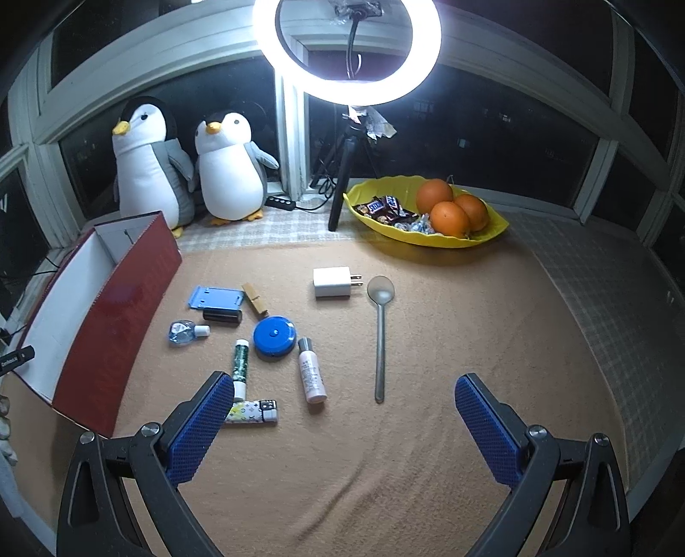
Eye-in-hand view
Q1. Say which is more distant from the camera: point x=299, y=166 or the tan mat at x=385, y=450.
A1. point x=299, y=166

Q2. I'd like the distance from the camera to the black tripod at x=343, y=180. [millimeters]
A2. 406 mm

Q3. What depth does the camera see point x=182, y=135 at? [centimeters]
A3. 40.3 cm

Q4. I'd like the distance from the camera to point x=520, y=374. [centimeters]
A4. 26.9 cm

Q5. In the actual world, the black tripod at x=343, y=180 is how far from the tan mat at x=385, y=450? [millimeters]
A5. 388 mm

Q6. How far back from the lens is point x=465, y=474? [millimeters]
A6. 198 mm

